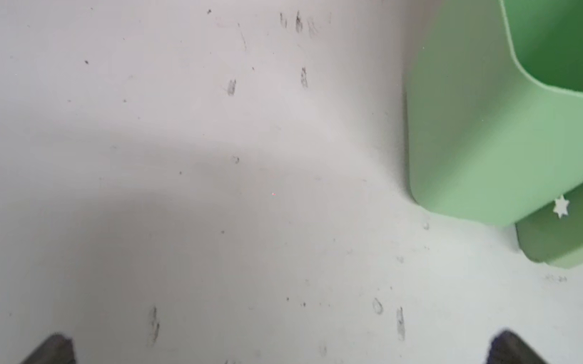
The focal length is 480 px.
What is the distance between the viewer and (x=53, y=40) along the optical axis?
0.224 metres

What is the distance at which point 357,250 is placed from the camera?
0.222 meters

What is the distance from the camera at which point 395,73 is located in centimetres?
27.0

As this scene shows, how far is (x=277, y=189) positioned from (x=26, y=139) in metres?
0.110

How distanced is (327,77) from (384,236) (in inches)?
3.30

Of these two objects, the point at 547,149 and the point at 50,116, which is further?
the point at 50,116

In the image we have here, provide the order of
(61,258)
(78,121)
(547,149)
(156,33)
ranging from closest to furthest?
(547,149) < (61,258) < (78,121) < (156,33)

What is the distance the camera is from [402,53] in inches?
10.97

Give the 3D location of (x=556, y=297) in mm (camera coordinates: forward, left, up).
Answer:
(239, -121, -46)

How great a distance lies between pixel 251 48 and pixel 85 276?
0.130 metres

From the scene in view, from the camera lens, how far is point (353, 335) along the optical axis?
0.208 metres

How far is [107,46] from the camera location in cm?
23.0

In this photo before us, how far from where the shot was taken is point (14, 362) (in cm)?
17.4

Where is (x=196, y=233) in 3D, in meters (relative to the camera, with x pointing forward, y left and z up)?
(0.207, 0.040, -0.018)

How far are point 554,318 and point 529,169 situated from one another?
0.084 m

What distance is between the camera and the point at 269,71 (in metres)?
0.249

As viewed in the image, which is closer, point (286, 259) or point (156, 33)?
point (286, 259)
